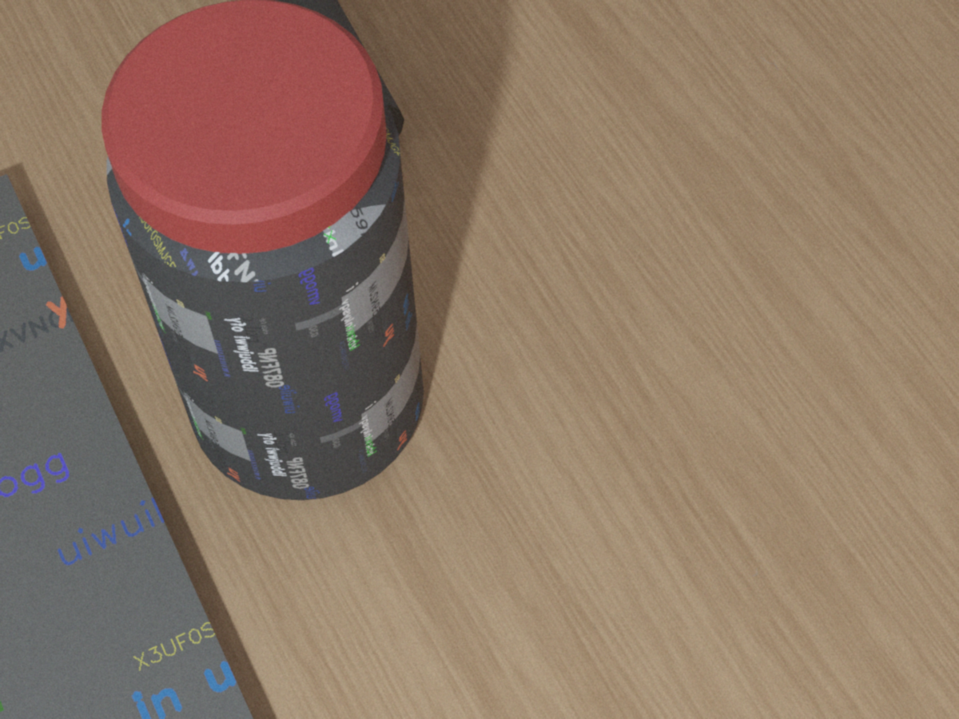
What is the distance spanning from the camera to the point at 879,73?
1.770ft

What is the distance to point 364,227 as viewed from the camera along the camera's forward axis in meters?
0.373

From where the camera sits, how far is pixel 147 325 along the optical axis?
49.9 centimetres

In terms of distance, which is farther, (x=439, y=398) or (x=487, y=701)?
(x=439, y=398)

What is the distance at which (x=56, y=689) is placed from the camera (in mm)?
430

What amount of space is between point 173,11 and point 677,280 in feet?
0.619

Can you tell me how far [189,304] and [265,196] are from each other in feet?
0.134

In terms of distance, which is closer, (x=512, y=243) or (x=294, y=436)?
(x=294, y=436)

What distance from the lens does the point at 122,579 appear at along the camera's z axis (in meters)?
0.445

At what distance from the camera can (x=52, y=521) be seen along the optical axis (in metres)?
0.453

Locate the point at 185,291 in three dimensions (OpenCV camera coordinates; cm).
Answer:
(-6.5, -1.5, 37.7)

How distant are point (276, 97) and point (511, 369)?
0.478ft

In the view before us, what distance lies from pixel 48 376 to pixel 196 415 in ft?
0.186

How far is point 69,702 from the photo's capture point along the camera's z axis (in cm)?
42.9

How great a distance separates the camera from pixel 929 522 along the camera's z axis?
1.521 feet

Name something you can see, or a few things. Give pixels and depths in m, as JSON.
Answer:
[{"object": "jar", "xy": [270, 241], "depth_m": 0.360}]

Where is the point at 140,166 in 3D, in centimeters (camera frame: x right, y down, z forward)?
(-7.1, -4.0, 35.8)

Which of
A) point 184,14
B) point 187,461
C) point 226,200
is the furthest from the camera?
point 187,461
